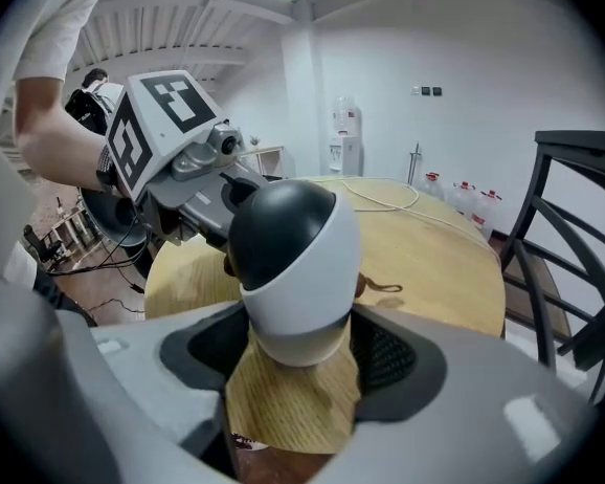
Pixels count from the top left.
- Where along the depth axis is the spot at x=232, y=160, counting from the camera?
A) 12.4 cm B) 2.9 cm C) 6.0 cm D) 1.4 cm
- A
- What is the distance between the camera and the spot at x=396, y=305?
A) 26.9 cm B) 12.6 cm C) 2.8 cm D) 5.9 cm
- B
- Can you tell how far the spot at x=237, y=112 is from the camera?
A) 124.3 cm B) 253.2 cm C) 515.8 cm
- B
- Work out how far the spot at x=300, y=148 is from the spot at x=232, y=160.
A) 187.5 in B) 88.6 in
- B
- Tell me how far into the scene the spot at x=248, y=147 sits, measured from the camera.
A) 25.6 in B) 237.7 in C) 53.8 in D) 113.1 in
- D
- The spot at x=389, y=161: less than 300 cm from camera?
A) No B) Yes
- B
